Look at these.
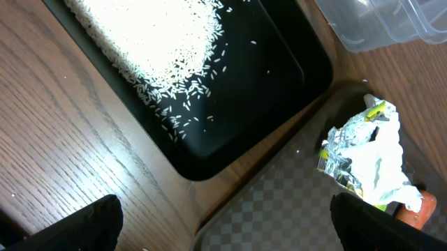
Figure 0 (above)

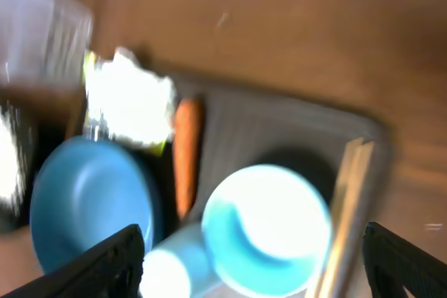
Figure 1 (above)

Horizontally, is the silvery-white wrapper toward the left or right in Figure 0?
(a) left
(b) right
(b) right
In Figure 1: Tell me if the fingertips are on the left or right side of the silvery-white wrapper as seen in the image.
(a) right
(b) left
(a) right
